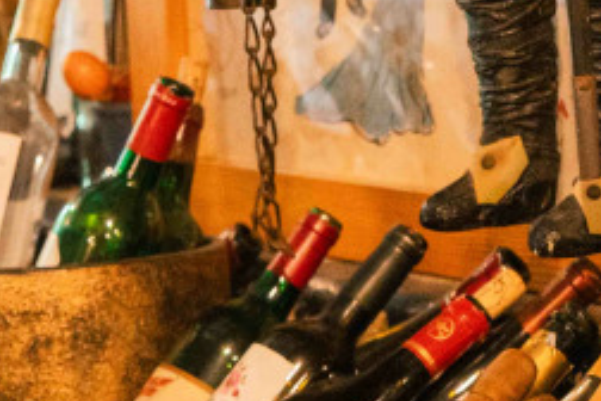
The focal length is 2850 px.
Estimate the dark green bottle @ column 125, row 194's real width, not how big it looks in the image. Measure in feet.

0.3 feet

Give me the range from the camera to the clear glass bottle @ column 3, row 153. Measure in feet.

7.3 feet

